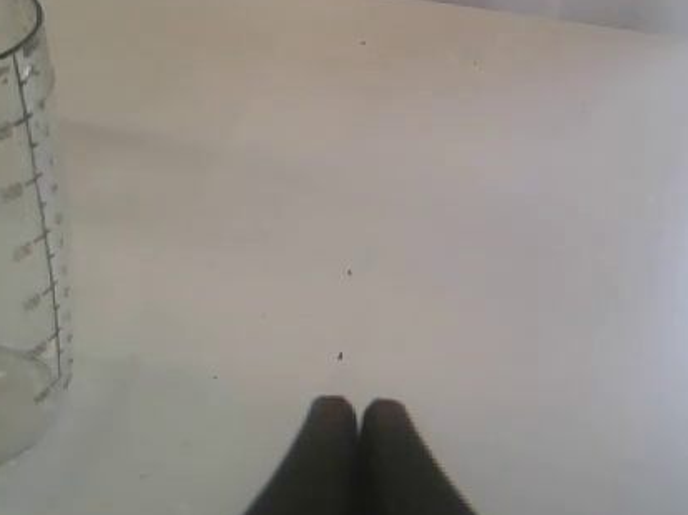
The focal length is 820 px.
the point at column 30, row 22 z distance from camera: 8.9 inches
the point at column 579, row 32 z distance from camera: 25.2 inches
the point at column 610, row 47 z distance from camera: 24.4 inches
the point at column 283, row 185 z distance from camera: 16.2 inches
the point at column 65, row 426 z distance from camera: 10.8 inches
